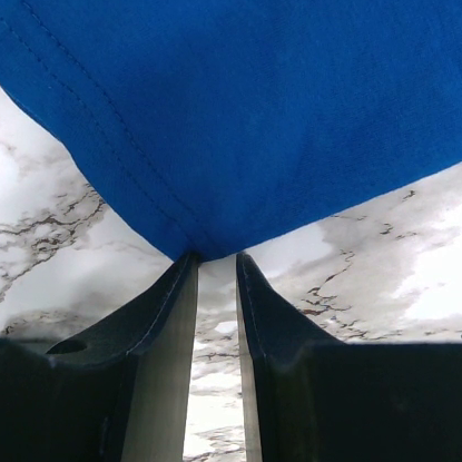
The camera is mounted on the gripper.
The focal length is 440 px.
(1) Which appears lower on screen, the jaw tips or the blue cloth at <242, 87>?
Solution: The jaw tips.
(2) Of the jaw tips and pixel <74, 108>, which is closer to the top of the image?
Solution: Pixel <74, 108>.
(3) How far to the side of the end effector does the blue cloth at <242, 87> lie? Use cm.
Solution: Right: 0.9 cm.
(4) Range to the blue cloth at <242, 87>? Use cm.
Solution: Around 11.5 cm.
